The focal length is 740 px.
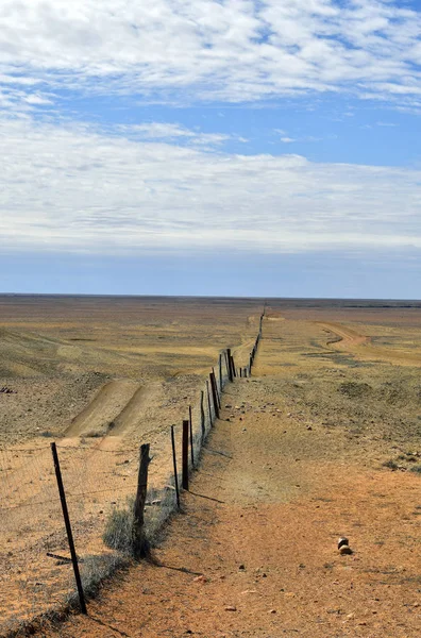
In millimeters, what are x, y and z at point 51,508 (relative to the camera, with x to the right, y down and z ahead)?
(-2995, 3576, 13914)

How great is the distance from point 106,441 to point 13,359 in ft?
53.4

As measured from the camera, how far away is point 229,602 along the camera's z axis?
9.33 metres

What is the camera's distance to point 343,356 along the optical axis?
5125cm

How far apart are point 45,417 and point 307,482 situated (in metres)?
11.1

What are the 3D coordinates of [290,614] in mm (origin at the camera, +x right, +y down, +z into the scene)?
(979, 3599, 9008)

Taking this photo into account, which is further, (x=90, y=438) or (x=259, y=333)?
(x=259, y=333)

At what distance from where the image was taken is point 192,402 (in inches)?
1023

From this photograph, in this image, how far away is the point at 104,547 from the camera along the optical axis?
10.9 meters

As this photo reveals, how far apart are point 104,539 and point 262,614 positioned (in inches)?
121

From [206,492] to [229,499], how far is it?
53 centimetres

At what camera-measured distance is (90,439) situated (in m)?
22.1

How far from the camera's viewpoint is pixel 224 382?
3089 cm

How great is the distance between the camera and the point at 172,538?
1192cm

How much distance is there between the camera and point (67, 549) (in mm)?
10805

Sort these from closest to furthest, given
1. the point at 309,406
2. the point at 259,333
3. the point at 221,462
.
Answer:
the point at 221,462
the point at 309,406
the point at 259,333

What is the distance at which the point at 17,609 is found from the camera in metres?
8.23

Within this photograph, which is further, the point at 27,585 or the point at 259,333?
the point at 259,333

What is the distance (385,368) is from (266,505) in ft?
73.7

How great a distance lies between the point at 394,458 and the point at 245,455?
4.03 m

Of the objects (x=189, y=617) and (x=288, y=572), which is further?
(x=288, y=572)

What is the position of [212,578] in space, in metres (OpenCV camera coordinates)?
(0.02, 3.62, 10.29)

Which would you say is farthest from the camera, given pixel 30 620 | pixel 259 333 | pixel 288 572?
pixel 259 333
